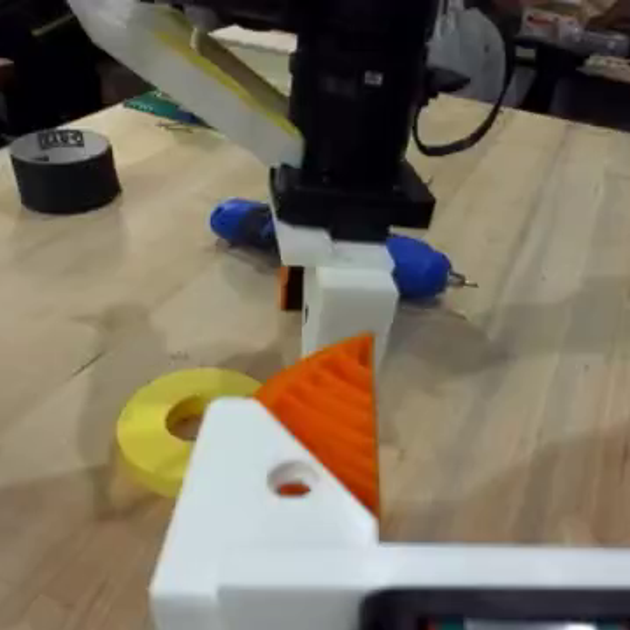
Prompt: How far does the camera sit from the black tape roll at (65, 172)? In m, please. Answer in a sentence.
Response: The black tape roll at (65, 172) is at a depth of 0.552 metres.

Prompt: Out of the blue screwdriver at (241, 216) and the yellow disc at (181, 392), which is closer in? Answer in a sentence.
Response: The blue screwdriver at (241, 216) and the yellow disc at (181, 392) differ in depth, and the closer of them is the yellow disc.

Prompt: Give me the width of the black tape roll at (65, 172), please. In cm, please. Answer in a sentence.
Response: The true width of the black tape roll at (65, 172) is 8.3 centimetres.

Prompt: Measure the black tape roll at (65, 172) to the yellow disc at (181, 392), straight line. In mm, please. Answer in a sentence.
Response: Going straight from the black tape roll at (65, 172) to the yellow disc at (181, 392) covers 286 millimetres.

